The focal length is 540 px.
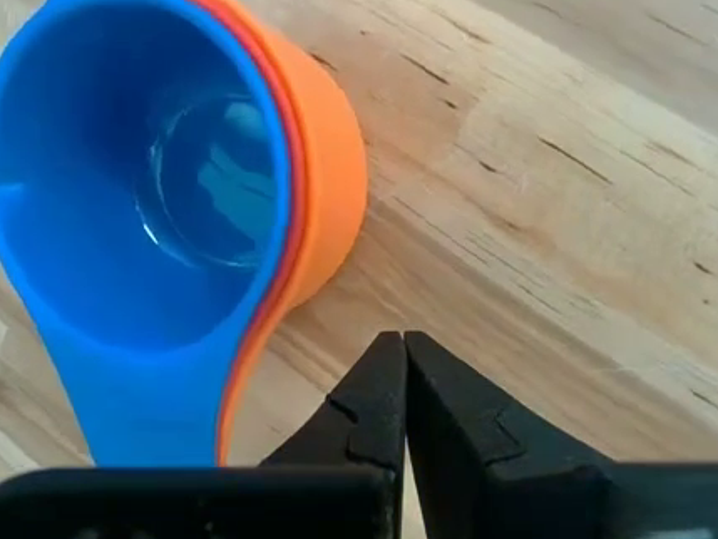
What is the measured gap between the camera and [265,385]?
0.176 m

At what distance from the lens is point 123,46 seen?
119mm

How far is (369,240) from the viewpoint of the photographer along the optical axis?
0.515ft

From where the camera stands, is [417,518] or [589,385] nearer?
[589,385]

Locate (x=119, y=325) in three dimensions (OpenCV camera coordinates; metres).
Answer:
(-0.055, 0.013, 0.123)

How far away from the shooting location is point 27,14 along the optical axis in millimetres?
180

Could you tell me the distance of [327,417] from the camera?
0.069m

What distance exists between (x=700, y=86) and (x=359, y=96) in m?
0.084

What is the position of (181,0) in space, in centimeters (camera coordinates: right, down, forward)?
(-3.2, -4.9, 9.6)

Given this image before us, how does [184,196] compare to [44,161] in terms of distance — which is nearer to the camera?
[44,161]

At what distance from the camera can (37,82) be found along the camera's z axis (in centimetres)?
11.6

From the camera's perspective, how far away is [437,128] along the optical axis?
14.5 cm

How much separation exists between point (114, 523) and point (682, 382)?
0.142 m

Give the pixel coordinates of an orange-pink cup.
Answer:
[318,149]

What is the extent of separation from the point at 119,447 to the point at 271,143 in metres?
0.079

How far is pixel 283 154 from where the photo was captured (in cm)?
9.7

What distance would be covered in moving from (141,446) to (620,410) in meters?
0.120
